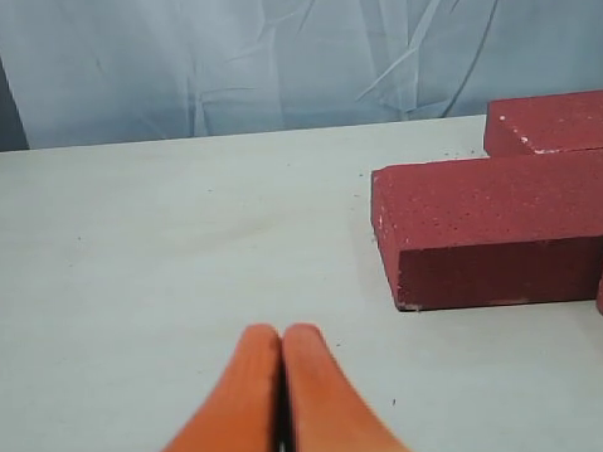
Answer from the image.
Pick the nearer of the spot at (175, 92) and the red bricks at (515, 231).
The closer one is the red bricks at (515, 231).
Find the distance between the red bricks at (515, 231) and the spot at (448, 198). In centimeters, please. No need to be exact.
Somewhere around 6 centimeters.
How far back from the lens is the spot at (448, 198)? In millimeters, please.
Estimated at 444 millimeters.
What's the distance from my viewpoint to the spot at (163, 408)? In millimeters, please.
It's roughly 359 millimeters from the lens.
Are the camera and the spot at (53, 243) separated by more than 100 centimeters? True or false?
False
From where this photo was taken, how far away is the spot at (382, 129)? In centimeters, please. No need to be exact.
The camera is 68 centimeters from the spot at (382, 129).
